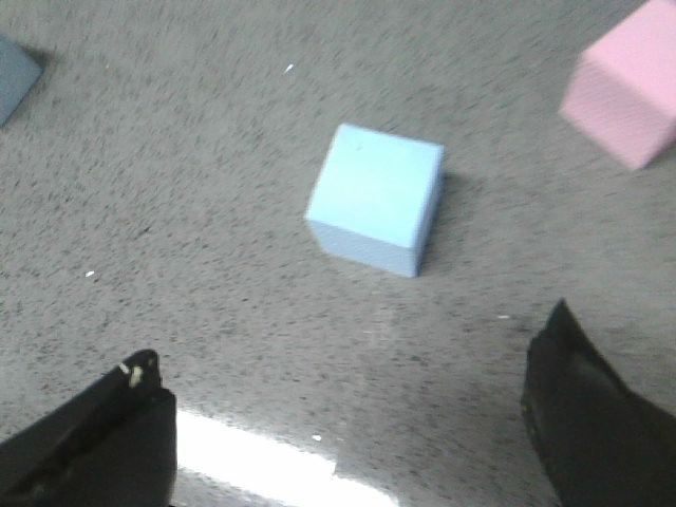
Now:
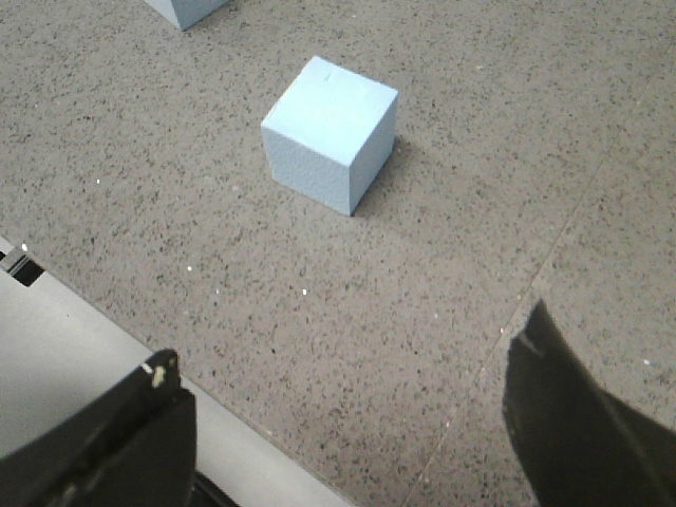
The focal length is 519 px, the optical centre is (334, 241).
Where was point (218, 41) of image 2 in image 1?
[36, 128]
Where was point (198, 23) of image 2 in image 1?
[12, 115]
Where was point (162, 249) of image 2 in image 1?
[36, 360]
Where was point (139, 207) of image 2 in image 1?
[5, 325]
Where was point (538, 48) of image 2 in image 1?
[342, 27]
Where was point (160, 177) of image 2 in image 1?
[16, 288]
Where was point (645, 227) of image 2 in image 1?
[477, 181]
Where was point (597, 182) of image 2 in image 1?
hidden
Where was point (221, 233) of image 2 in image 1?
[87, 325]
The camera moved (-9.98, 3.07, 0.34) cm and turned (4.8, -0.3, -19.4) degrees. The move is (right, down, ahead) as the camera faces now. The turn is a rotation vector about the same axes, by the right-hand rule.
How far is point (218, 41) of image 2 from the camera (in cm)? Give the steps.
In image 1: (36, 128)
Lens distortion: small
Corrected for the turn = (36, 128) rotated by (-4.8, 0.3, 19.4) degrees = (92, 83)
Shift in x = 92 − 218 = -126 px
Pixels from centre = 92 − 334 = -242 px
Depth = (focal length × move right − pixels from centre × move ahead) / shift = (519 × (-9.98) − (-242) × 0.34) / (-126) = (-5179.62 − (-82.28)) / (-126) = -5097.34 / (-126) = 40.5 cm
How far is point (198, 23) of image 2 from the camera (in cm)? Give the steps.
In image 1: (12, 115)
Lens distortion: small
Corrected for the turn = (12, 115) rotated by (-4.8, 0.3, 19.4) degrees = (75, 64)
Shift in x = 75 − 198 = -123 px
Pixels from centre = 75 − 334 = -259 px
Depth = (focal length × move right − pixels from centre × move ahead) / shift = (519 × (-9.98) − (-259) × 0.34) / (-123) = (-5179.62 − (-88.06)) / (-123) = -5091.56 / (-123) = 41.4 cm
